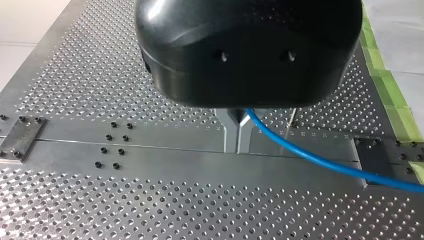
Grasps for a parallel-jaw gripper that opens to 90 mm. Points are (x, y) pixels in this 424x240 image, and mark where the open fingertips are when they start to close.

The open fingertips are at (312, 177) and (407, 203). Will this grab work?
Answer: Yes

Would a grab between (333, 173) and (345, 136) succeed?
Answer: No

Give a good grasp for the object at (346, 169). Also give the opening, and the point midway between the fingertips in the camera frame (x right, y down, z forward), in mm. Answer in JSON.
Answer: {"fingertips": [[367, 207], [368, 183]], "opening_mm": 25, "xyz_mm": [132, 57, 264]}

